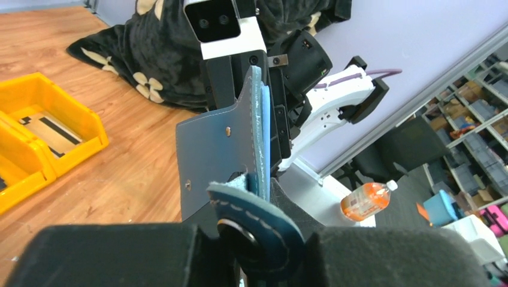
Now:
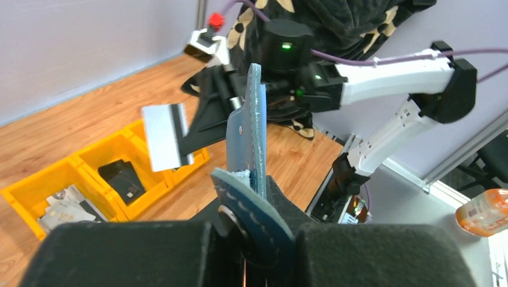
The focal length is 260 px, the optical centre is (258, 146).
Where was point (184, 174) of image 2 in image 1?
[72, 163]
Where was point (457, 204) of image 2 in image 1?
[342, 195]
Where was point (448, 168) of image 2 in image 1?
[340, 164]
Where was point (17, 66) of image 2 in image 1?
out of view
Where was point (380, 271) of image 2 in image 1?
on the gripper
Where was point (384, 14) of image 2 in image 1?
[309, 17]
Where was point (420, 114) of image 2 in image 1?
[340, 117]
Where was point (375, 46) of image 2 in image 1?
hidden
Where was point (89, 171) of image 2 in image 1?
out of view
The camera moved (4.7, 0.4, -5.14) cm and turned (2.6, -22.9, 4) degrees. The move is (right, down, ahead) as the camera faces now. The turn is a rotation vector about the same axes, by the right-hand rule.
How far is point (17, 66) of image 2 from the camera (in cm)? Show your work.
Match in image 1: out of view, so can't triangulate
Estimated depth ≈ 59.6 cm
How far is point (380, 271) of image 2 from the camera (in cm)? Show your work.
Match in image 1: it moves with the camera, so can't triangulate
Estimated depth ≈ 3.1 cm
